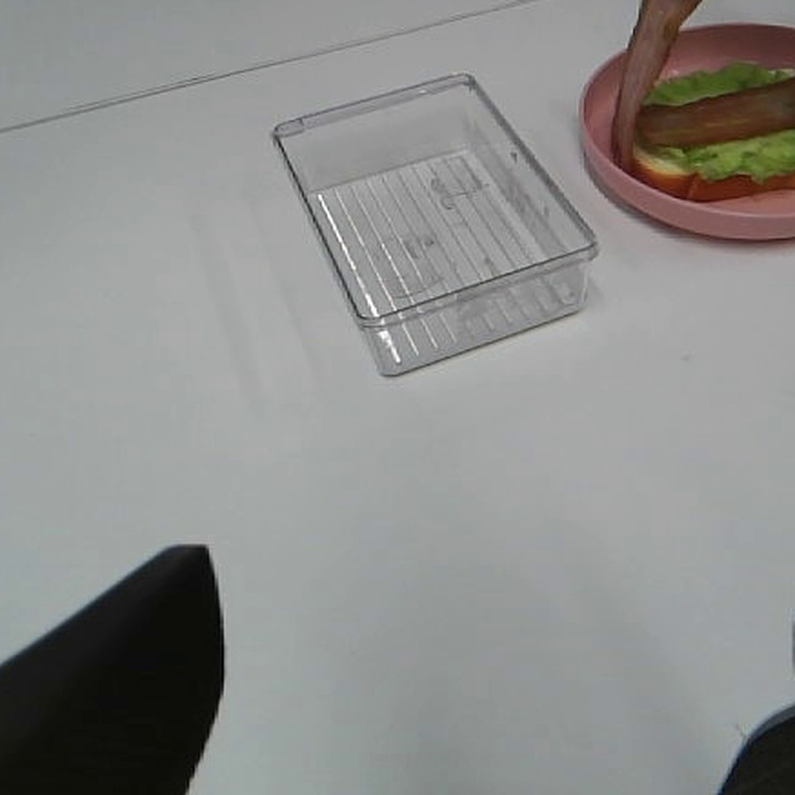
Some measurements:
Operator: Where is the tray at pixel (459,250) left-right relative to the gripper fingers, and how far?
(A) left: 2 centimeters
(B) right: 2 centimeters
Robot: (A) left: 2 centimeters
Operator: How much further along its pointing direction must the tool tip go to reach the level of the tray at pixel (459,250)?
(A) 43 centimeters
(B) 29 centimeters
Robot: (A) 43 centimeters
